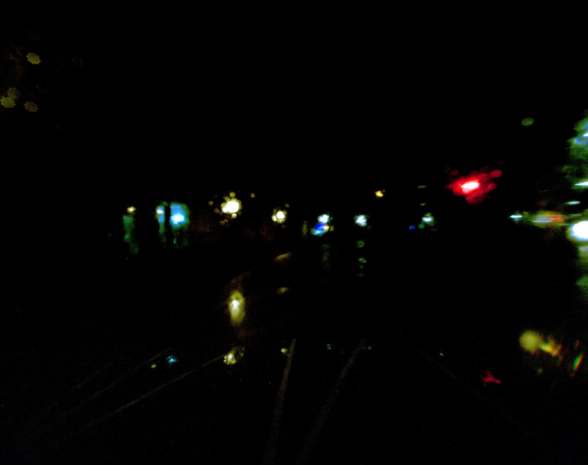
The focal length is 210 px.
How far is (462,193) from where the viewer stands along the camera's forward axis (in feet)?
18.5

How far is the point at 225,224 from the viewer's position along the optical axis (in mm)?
18449

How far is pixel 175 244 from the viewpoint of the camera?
13.9m

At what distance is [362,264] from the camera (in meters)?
10.2

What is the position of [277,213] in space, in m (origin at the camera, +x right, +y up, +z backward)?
(-2.29, 2.80, -27.36)

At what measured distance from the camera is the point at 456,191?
565 centimetres

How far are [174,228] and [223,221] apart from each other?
555 centimetres

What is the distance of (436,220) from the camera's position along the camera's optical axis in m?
43.2

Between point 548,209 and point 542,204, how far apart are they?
3.79 metres

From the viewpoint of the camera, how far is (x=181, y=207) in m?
14.2

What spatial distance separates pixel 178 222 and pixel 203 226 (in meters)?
2.27

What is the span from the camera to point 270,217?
26263 mm

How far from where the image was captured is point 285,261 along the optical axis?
1244 cm

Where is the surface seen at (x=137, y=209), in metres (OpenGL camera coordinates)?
(-7.98, 1.29, -10.43)

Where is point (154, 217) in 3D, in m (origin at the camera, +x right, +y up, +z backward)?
(-7.81, 0.94, -11.48)
